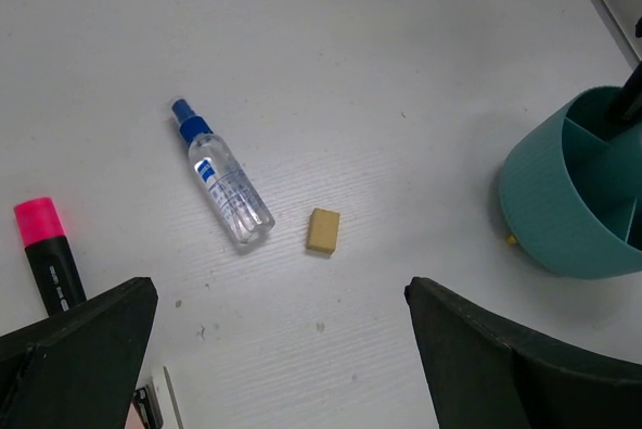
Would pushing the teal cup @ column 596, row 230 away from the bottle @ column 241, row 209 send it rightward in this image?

Yes.

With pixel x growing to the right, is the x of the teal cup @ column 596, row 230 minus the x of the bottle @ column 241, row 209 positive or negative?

Positive.

